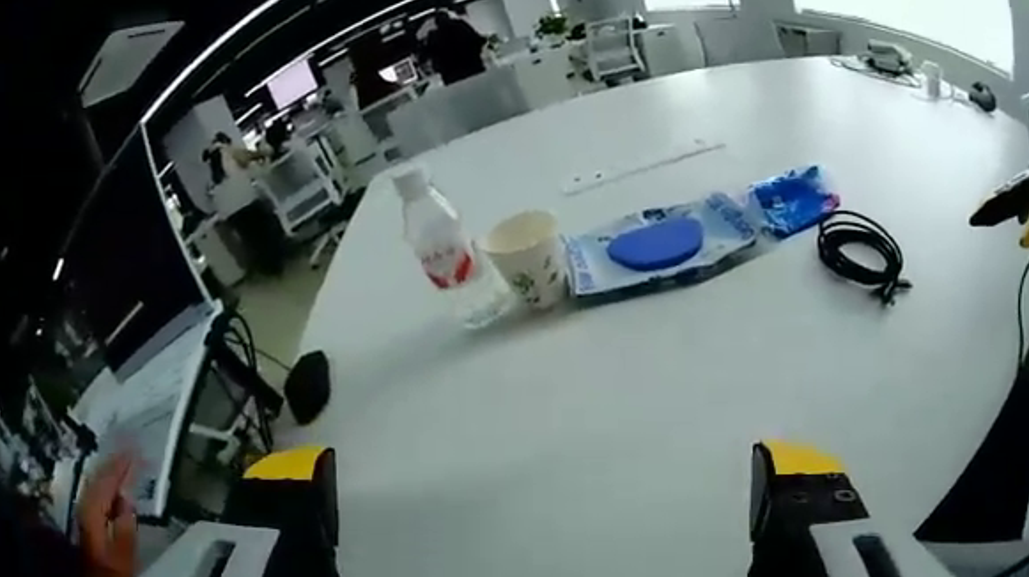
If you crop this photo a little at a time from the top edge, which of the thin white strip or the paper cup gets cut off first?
the thin white strip

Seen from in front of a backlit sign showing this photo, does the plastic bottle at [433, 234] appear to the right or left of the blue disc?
left

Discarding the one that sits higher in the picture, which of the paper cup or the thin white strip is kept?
the paper cup

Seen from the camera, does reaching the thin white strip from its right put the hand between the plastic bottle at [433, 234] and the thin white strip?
no

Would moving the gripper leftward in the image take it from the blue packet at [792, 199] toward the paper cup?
yes

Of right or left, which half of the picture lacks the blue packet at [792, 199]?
left

